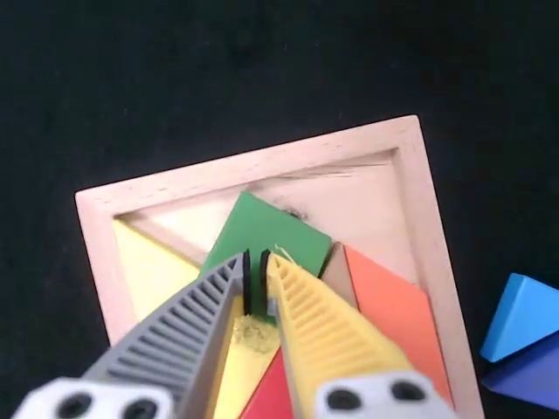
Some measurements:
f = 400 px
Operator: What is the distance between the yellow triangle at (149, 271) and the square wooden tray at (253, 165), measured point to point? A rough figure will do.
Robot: 52 millimeters
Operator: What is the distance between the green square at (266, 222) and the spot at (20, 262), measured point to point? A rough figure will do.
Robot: 85 millimeters
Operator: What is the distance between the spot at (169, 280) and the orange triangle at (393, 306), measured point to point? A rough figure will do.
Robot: 81 millimeters
